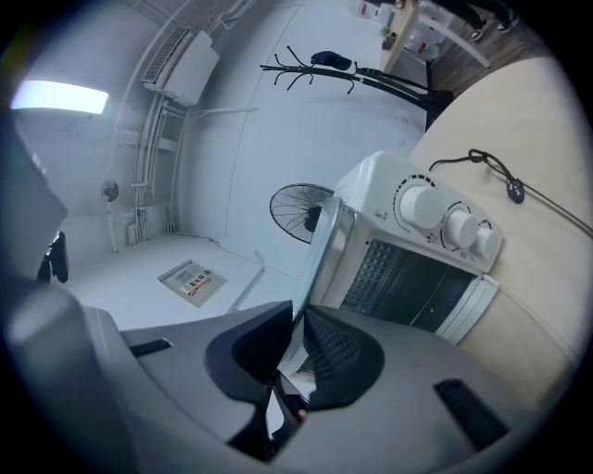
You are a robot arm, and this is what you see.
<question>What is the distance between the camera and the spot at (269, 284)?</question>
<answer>It's roughly 146.0 centimetres from the lens.</answer>
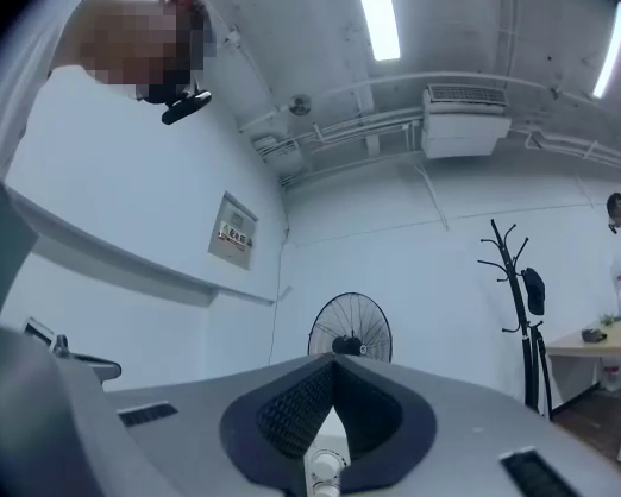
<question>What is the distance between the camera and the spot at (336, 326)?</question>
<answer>It's roughly 117.1 centimetres from the lens.</answer>
